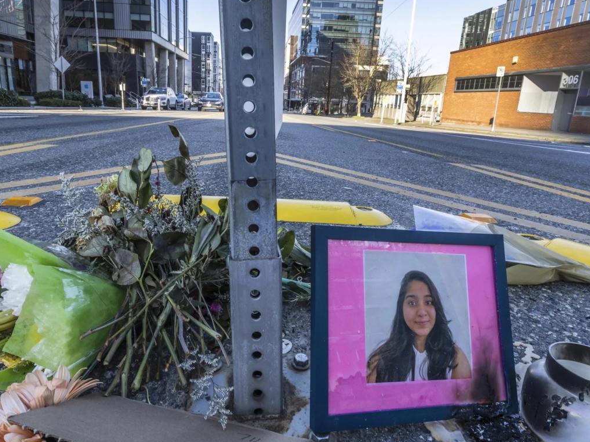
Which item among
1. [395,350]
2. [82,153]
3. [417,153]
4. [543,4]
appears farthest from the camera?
[543,4]

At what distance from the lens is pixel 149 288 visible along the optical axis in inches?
48.3

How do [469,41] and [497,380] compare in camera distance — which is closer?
[497,380]

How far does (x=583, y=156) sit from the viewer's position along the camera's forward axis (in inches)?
365

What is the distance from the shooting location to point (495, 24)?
2628 inches

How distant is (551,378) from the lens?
966mm

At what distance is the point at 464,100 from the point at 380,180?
95.3 feet

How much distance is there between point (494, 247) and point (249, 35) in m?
0.90

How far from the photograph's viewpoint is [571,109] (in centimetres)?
2269

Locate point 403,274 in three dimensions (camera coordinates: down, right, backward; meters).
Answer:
(0.14, 0.29, -1.00)

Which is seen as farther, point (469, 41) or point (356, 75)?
point (469, 41)

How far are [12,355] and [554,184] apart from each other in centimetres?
574

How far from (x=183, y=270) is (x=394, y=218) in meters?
2.01

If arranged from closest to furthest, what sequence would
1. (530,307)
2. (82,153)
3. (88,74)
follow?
1. (530,307)
2. (82,153)
3. (88,74)

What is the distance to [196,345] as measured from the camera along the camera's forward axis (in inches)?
47.2

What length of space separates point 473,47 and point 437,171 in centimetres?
2874

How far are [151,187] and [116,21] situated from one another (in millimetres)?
50626

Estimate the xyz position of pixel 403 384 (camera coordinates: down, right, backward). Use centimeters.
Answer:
(41, 27, -96)

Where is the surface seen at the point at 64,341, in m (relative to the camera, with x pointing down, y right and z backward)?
(0.30, -0.59, -0.93)

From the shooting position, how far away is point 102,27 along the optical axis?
41.8 metres

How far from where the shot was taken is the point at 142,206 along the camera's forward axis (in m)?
1.29

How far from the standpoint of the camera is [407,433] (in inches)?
38.6

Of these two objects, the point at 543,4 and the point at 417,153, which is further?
the point at 543,4
